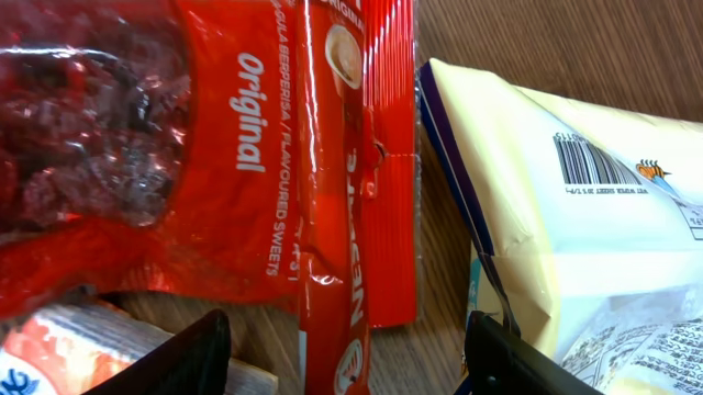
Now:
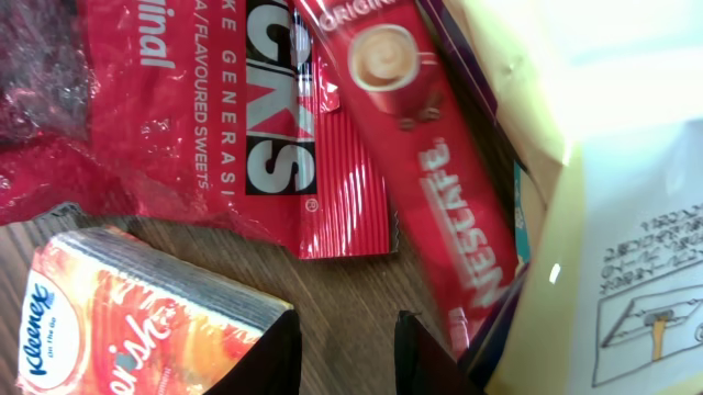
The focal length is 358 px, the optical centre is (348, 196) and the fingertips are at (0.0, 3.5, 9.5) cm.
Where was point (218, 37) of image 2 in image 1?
[299, 144]
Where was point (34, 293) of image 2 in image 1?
[6, 380]
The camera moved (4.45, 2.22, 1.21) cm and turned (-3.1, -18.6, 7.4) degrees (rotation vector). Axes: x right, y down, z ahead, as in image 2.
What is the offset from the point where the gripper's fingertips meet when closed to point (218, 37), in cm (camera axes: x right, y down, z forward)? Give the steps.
Match in image 1: (299, 144)
Lens distortion: small
Without the rotation = (299, 144) rotated by (3.1, 18.6, -7.4) degrees = (408, 123)
Parallax in x = 408 - 218 = 190 px
Pixels from centre = 408 - 348 = 60 px
Depth = (focal length * move right - pixels from centre * move ahead) / parallax = (358 * 4.45 - 60 * 1.21) / 190 = (1593.1 - 72.6) / 190 = 1520.5 / 190 = 8.0 cm
Right of the camera = (x - centre x) * depth / focal length = (218 - 348) * 8.0 / 358 = -2.9 cm
Down from the camera = (y - centre y) * depth / focal length = (37 - 196) * 8.0 / 358 = -3.6 cm
From the fingertips = (right, down, depth) - fingertips = (-2.9, -3.6, 8.0) - (0.0, 3.5, 9.5) = (-2.9, -7.1, -1.5) cm
Between the fingers? no
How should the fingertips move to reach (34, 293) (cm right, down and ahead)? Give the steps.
Match in image 1: (6, 380)
Lens distortion: small
Without the rotation = (6, 380) rotated by (3.1, 18.6, -7.4) degrees = (203, 350)
Parallax in x = 203 - 34 = 169 px
Pixels from centre = 203 - 348 = -145 px
Depth = (focal length * move right - pixels from centre * move ahead) / parallax = (358 * 4.45 - (-145) * 1.21) / 169 = (1593.1 - (-175.45)) / 169 = 1768.55 / 169 = 10.5 cm
Right of the camera = (x - centre x) * depth / focal length = (34 - 348) * 10.5 / 358 = -9.2 cm
Down from the camera = (y - centre y) * depth / focal length = (293 - 196) * 10.5 / 358 = 2.8 cm
From the fingertips = (right, down, depth) - fingertips = (-9.2, 2.8, 10.5) - (0.0, 3.5, 9.5) = (-9.2, -0.7, 1.0) cm
Between the fingers? no
